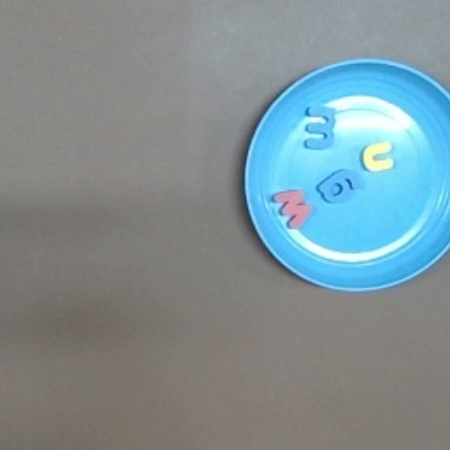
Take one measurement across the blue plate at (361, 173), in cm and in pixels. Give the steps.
Physical size ~ 19.7 cm
Edges: (362, 61), (362, 290)
Size in pixels = 290 - 61 = 229 px
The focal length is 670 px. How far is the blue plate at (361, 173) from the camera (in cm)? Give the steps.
Distance from the camera = focal length * physical size / size in pixels = 670 * 19.7 / 229 = 57.6 cm
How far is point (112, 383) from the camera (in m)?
0.641
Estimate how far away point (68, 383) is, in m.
0.643
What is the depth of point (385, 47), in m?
0.567
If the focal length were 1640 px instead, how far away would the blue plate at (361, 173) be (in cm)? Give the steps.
Distance from the camera = focal length * physical size / size in pixels = 1640 * 19.7 / 229 = 141.1 cm
